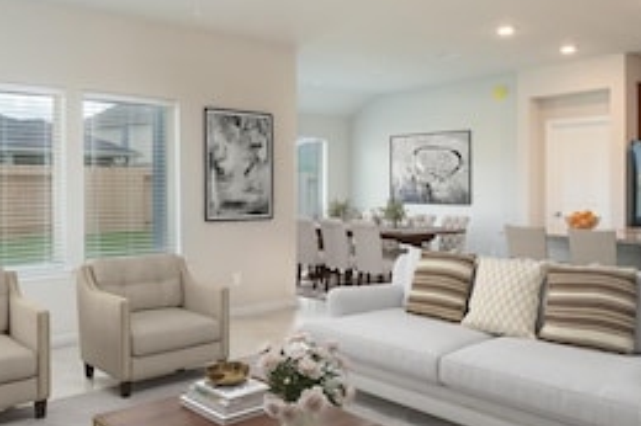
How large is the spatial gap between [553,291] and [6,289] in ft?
10.5

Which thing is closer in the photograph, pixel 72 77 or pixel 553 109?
pixel 72 77

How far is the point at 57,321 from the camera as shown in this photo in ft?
17.0

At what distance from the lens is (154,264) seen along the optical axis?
15.2 ft

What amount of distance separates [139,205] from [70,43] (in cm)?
147

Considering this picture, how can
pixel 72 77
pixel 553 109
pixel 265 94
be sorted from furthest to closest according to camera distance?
pixel 553 109
pixel 265 94
pixel 72 77

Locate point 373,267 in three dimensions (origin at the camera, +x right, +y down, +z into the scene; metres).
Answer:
(0.62, 0.61, 7.50)

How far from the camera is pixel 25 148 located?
5.09 m

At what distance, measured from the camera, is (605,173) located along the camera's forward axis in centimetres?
752

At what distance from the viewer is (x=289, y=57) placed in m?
6.56

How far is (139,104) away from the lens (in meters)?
5.69

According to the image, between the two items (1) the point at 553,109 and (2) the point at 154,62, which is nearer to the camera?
(2) the point at 154,62

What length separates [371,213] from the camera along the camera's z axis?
30.3 ft

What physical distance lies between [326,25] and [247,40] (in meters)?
0.89

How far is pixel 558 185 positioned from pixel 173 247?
4838 millimetres

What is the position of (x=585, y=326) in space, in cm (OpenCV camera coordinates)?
(133, 56, 322)

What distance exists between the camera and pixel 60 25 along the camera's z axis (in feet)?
16.7

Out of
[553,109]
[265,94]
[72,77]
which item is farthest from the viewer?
[553,109]

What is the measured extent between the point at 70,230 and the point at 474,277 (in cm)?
325

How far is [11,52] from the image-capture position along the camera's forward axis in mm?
4865

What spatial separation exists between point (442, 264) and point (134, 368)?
77.5 inches

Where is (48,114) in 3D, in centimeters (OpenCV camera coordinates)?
(-214, -79, 516)
